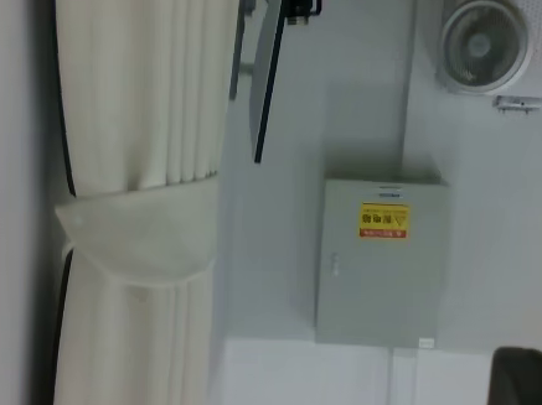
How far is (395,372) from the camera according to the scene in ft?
10.442

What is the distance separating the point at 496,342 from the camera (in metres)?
3.119

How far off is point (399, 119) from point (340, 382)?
114.6 cm

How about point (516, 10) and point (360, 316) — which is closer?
point (516, 10)

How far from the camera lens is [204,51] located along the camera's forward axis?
2.445ft

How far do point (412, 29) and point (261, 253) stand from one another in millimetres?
1074

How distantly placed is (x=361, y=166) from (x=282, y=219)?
0.389 metres

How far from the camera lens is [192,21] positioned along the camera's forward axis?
2.373 feet

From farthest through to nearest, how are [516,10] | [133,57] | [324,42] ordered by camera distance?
[324,42] → [516,10] → [133,57]

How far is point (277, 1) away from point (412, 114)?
4.664 feet

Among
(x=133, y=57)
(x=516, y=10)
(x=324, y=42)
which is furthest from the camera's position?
(x=324, y=42)

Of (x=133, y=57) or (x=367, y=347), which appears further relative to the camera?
(x=367, y=347)

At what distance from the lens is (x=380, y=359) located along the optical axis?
10.438 feet

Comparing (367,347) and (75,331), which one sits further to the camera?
(367,347)

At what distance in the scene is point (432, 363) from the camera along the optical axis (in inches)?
124.74

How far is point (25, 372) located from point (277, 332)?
98.15 inches

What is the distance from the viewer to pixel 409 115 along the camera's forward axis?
9.625 ft

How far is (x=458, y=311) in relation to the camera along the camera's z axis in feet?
10.177

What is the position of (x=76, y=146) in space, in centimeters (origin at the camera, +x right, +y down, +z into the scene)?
(-18.3, -5.3, 71.2)

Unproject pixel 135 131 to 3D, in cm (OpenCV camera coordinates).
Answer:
(-12.8, -6.7, 71.8)

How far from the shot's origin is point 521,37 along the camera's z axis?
7.164 feet

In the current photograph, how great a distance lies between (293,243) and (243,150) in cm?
43.4

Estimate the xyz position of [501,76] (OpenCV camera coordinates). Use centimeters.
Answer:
(69.0, -37.9, 226.0)
